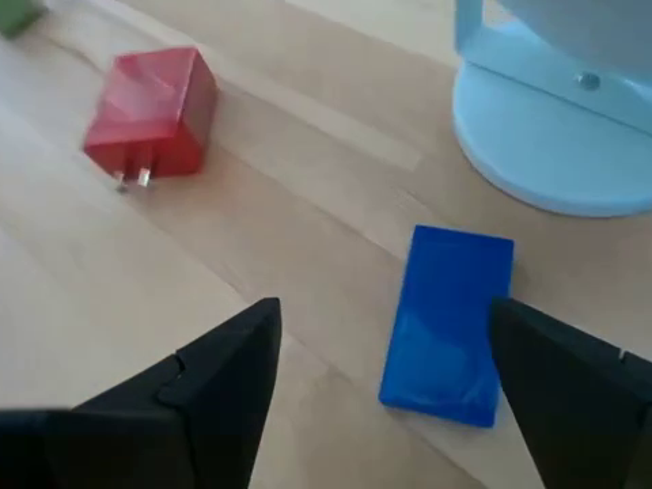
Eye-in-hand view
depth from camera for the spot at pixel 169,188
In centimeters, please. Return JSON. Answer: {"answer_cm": 21.1}
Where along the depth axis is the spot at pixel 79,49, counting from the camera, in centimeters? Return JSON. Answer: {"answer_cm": 27.4}
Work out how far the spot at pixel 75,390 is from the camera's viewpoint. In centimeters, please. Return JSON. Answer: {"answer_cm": 17.7}
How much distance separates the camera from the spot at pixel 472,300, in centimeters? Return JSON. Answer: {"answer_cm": 14.1}
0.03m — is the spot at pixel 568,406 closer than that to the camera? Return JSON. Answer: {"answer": false}
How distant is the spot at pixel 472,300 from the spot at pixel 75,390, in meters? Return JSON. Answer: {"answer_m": 0.155}
